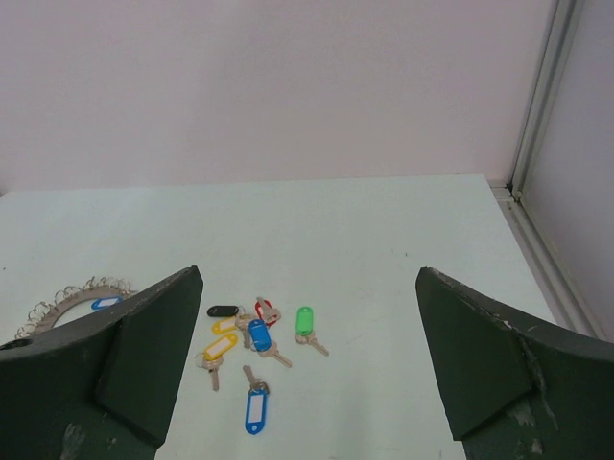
Compute the norm of the vector from the surface at [481, 84] to the surface at [586, 115].
(a) 17.3 cm
(b) 11.3 cm
=> a
Of the keys located at [260, 335] and the surface at [297, 232], which sits deeper in the scene?
(a) the keys located at [260, 335]
(b) the surface at [297, 232]
=> b
The surface at [264, 85] vs the surface at [586, 115]: is the first one nearer the camera?
(a) Yes
(b) No
=> b
Estimate the real-world distance between the surface at [408, 324] and the keys located at [260, 335].
(a) 19.1 cm
(b) 9.5 cm
=> a
